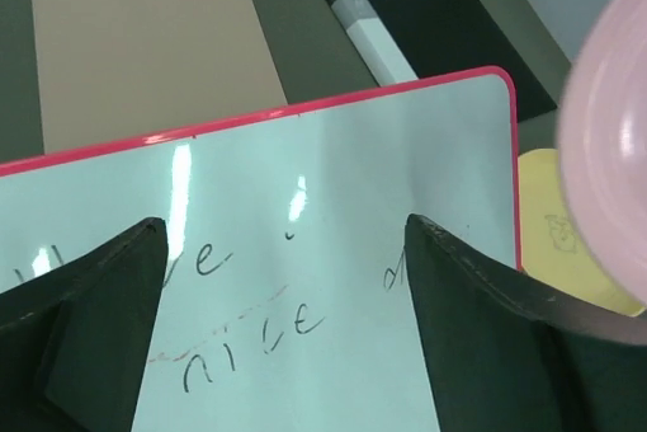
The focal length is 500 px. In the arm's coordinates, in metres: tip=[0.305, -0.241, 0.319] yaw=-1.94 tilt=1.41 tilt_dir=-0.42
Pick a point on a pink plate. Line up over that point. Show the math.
Pink plate: at (619, 118)
Going straight down, the gripper lands at: (209, 337)
Error right in the image ≈ 0.148 m
Error up in the image ≈ 0.065 m
Image right, in the arm's axes = (cos(yaw), sin(yaw)) = (cos(-1.94), sin(-1.94)) = (-0.361, -0.933)
Image up, in the arm's axes = (-sin(yaw), cos(yaw)) = (0.933, -0.361)
Move = error right × image right + error up × image up = 0.148 × (-0.361, -0.933) + 0.065 × (0.933, -0.361) = (0.007, -0.162) m
New position = tip + move = (0.305, -0.241) + (0.007, -0.162) = (0.312, -0.403) m
Distance to move = √(0.007² + (-0.162)²) = 0.162 m
Lined up already (within 0.02 m)? 0.162 ≥ 0.02, so no
